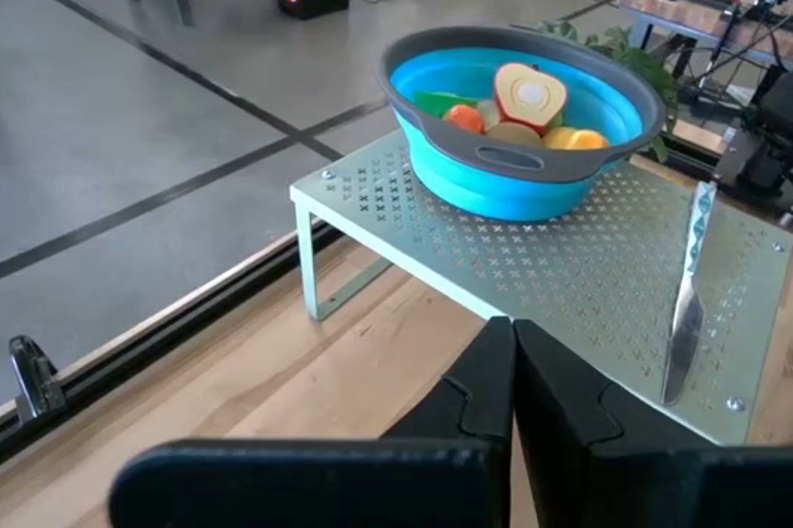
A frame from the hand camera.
The slim silver knife lies at roughly 30.2 cm from the camera.
The width of the blue bowl is 14.7 cm.
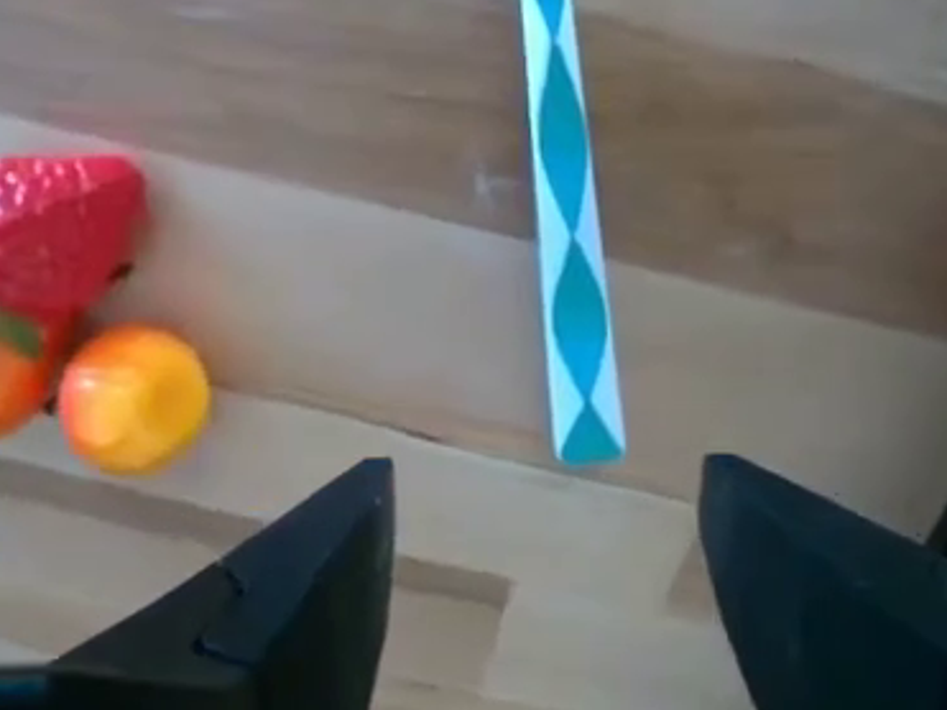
The fruit near (136,389) lies at roughly 15.8 cm from the camera.
The width of the fruit near (136,389) is 2.9 cm.
